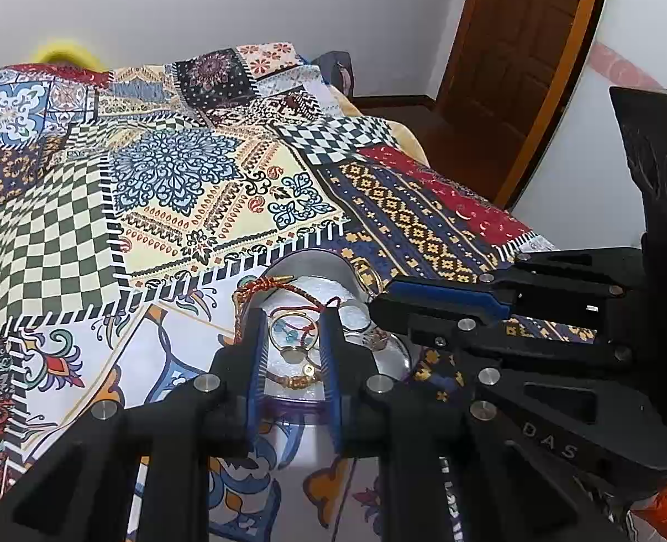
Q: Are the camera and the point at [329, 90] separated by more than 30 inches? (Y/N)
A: N
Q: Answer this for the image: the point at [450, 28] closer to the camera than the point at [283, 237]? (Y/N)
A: N
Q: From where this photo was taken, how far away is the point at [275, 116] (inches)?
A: 20.9 inches
